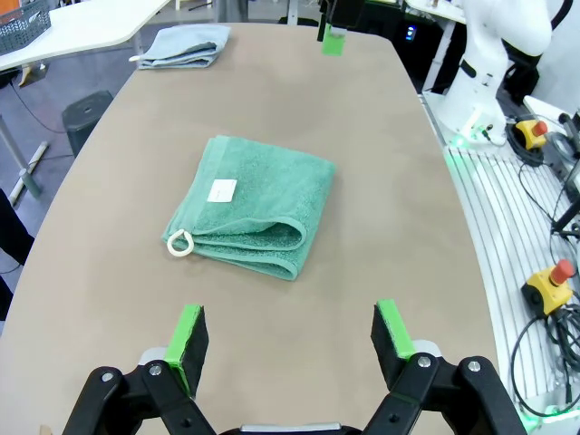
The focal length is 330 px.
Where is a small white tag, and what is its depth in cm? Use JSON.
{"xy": [222, 188], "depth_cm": 39.4}
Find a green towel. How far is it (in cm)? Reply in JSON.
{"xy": [263, 231], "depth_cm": 36.9}
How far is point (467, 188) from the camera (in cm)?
65.1
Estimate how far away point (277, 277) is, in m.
0.35
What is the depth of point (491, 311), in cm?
48.9
